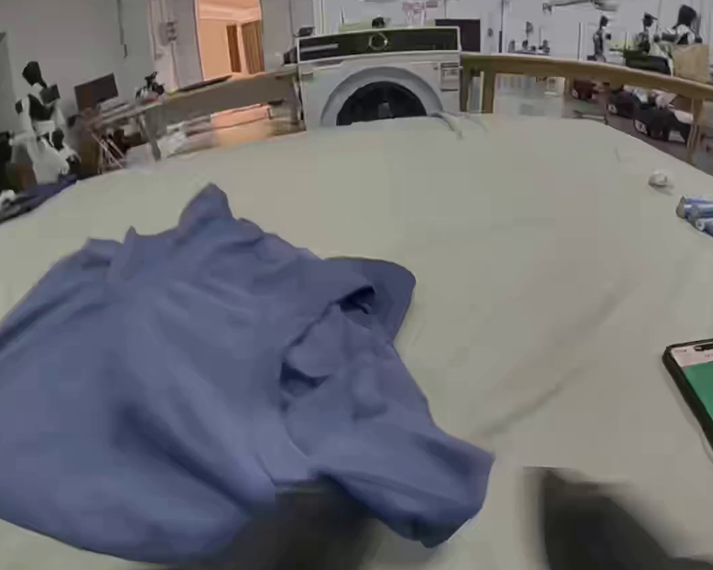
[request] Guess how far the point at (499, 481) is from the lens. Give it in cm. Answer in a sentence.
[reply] The estimated depth of the point at (499, 481) from the camera is 16.5 centimeters.
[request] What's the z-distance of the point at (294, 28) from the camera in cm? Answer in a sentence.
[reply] Measured from the camera, the point at (294, 28) is 522.2 centimeters away.
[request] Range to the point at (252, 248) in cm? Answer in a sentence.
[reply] Along the camera's viewing axis, the point at (252, 248) is 35.0 centimeters out.
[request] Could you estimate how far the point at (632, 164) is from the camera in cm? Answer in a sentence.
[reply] The photo places the point at (632, 164) at a depth of 54.2 centimeters.
